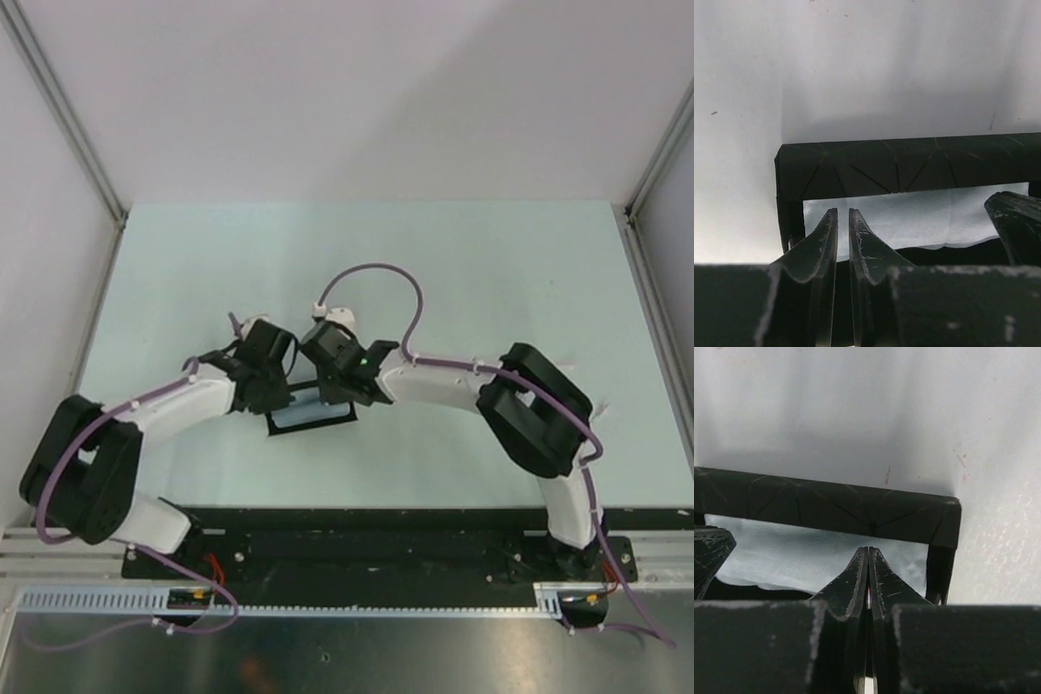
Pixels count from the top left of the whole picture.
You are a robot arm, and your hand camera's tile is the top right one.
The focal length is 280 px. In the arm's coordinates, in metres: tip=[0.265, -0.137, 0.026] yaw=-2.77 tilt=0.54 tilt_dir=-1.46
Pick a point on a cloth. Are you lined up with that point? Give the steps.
Cloth: pixel (922, 217)
Where the gripper would land: (839, 202)
Error right in the image ≈ 0.048 m
Error up in the image ≈ -0.011 m
Image right, in the arm's axes = (cos(yaw), sin(yaw)) = (cos(-2.77), sin(-2.77)) = (-0.932, -0.363)
Image up, in the arm's axes = (-sin(yaw), cos(yaw)) = (0.363, -0.932)
Move = error right · image right + error up · image up = 0.048 · (-0.932, -0.363) + (-0.011) · (0.363, -0.932) = (-0.049, -0.007) m
Goal = tip + move = (0.265, -0.137) + (-0.049, -0.007) = (0.216, -0.144) m
Length of the move = √((-0.049)² + (-0.007)²) = 0.049 m
Lined up (within 0.02 m)? 0.049 ≥ 0.02, so no
